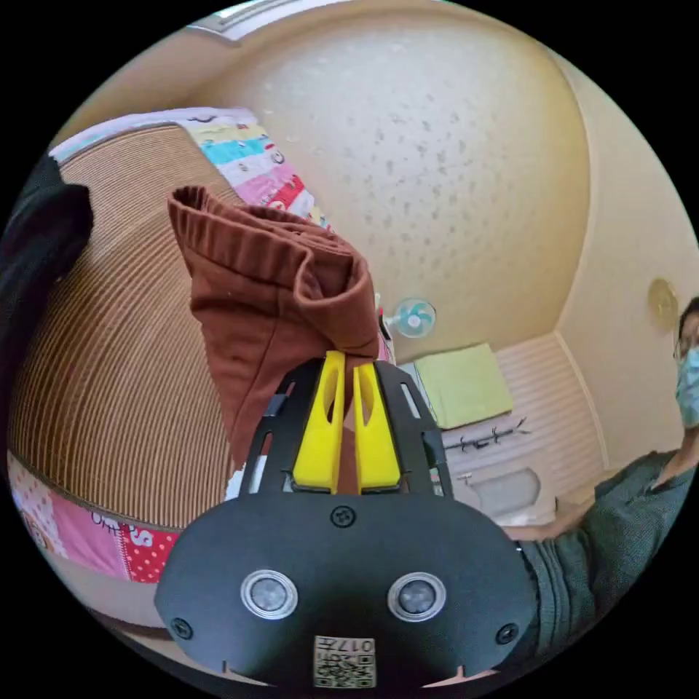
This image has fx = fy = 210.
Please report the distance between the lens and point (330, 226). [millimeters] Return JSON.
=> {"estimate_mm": 1135}
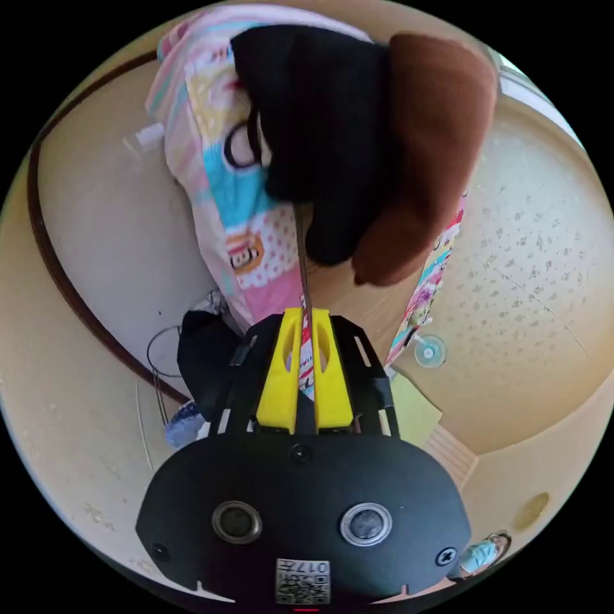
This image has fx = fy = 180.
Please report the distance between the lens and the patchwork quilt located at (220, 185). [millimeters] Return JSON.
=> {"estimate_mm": 191}
